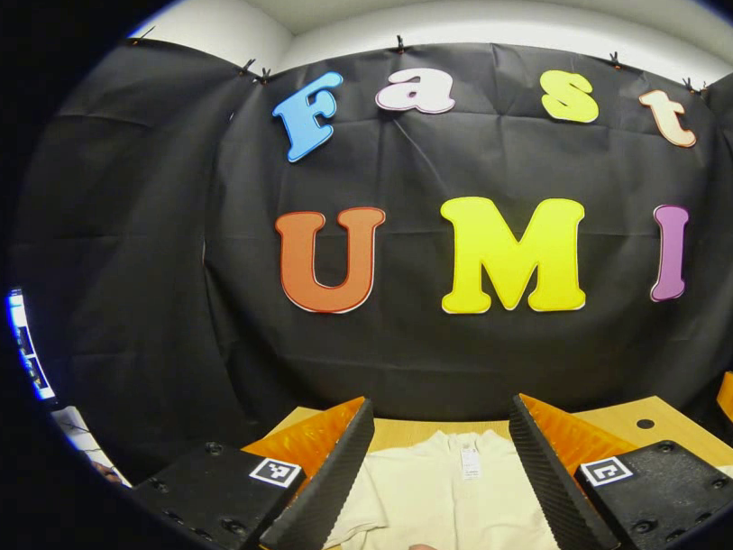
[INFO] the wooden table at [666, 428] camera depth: 291 mm
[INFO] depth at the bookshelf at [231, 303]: Not in this picture
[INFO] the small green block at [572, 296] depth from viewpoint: Not in view
